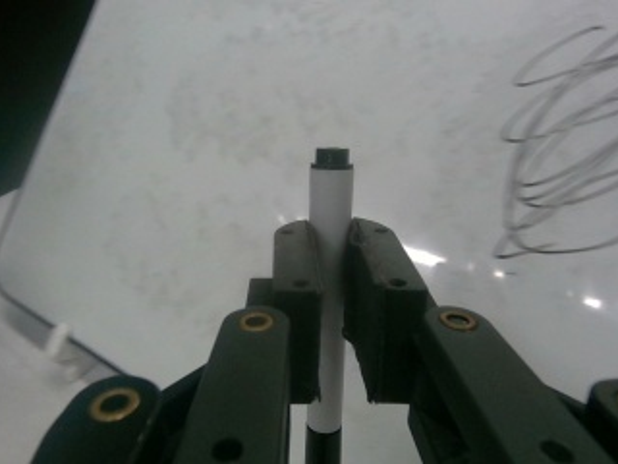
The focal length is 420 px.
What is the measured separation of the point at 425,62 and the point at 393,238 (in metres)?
0.128

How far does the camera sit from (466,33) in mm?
186

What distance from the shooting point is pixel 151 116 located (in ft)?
0.870

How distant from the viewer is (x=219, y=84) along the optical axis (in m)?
0.245

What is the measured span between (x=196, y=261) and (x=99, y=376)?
0.112 metres

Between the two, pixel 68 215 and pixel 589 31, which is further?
pixel 68 215

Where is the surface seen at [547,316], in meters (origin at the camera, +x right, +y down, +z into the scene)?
(0.082, 0.029, 0.148)

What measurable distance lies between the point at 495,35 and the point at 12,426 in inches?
12.92

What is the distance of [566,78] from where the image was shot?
0.164m

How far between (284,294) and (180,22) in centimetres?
26.3

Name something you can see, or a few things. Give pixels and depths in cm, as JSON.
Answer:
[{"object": "marker", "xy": [331, 203], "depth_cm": 9.3}, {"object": "scribble", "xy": [603, 136], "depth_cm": 15.4}]

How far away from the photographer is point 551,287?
149 millimetres

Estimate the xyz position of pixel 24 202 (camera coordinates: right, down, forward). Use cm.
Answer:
(-21.5, -2.3, 30.6)

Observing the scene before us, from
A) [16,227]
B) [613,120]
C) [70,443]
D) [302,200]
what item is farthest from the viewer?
[16,227]

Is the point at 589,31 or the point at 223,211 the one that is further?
the point at 223,211

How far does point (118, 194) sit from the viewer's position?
26.1 centimetres

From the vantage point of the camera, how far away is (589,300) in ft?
0.471

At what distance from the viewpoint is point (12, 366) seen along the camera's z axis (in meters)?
0.276
